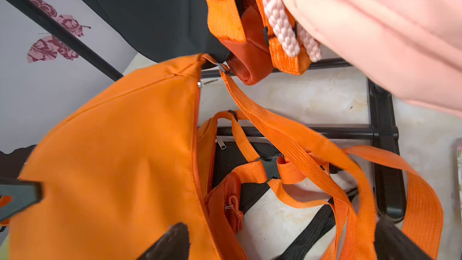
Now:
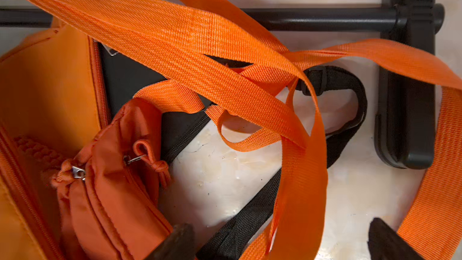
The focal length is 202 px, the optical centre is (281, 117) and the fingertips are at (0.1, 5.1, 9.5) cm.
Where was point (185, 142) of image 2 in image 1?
[253, 202]
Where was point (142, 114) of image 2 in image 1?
[235, 181]
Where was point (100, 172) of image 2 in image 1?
[212, 211]
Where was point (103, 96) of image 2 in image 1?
[212, 170]
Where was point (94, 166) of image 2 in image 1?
[209, 207]
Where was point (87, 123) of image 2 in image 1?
[204, 184]
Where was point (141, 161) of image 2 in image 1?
[230, 209]
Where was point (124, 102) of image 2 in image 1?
[226, 173]
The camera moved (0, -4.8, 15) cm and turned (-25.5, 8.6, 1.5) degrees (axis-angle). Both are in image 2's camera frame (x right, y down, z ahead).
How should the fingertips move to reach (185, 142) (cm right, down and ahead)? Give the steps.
In image 1: (253, 202)
Lens distortion: small
Corrected for the turn = (253, 202) rotated by (25.5, -8.6, -1.5) degrees = (225, 110)
Parallax in x = 225 − 185 = 40 px
Pixels from centre = 225 − 281 = -56 px
Depth = (focal length × move right − pixels from centre × move ahead) ÷ parallax = (202 × 0 − (-56) × 15) ÷ 40 = (0 − (-840)) ÷ 40 = 840 ÷ 40 = 21.0 cm
Right of the camera ≈ -10.0 cm
Down from the camera ≈ 2.4 cm
Offset = (right, down, depth) − fingertips = (-10.0, 2.4, 21.0) − (0.1, 5.1, 9.5) = (-10.1, -2.7, 11.5) cm
Between the fingers? no
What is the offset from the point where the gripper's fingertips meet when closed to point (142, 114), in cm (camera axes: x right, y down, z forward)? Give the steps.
In image 1: (235, 181)
Lens distortion: small
Corrected for the turn = (235, 181) rotated by (25.5, -8.6, -1.5) degrees = (204, 91)
Parallax in x = 204 − 142 = 62 px
Pixels from centre = 204 − 281 = -77 px
Depth = (focal length × move right − pixels from centre × move ahead) ÷ parallax = (202 × 0 − (-77) × 15) ÷ 62 = (0 − (-1155)) ÷ 62 = 1155 ÷ 62 = 18.6 cm
Right of the camera = (x − centre x) × depth ÷ focal length = (142 − 281) × 18.6 ÷ 202 = -12.8 cm
Down from the camera = (y − centre y) × depth ÷ focal length = (114 − 117) × 18.6 ÷ 202 = -0.3 cm
Offset = (right, down, depth) − fingertips = (-12.8, -0.3, 18.6) − (0.1, 5.1, 9.5) = (-12.9, -5.4, 9.1) cm
Between the fingers? no
